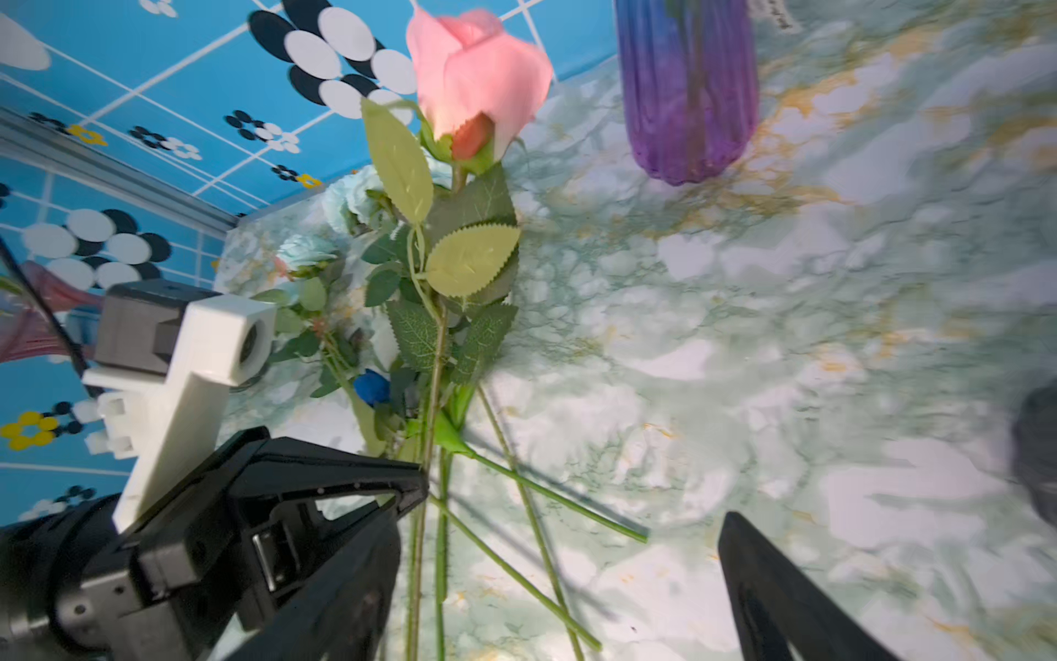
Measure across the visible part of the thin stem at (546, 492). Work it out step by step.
Physical span ≈ 16.0 cm
Endpoints: (470, 455), (646, 541)
Apparent span = √((646 - 470)² + (541 - 455)²) = 196 px
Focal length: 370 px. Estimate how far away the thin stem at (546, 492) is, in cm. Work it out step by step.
Distance = focal length × physical span / apparent span = 370 × 16.0 / 196 = 30.2 cm
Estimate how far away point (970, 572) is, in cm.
20.6
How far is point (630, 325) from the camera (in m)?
0.322
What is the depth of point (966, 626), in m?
0.201
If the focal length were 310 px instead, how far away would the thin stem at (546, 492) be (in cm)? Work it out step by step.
Distance = focal length × physical span / apparent span = 310 × 16.0 / 196 = 25.3 cm
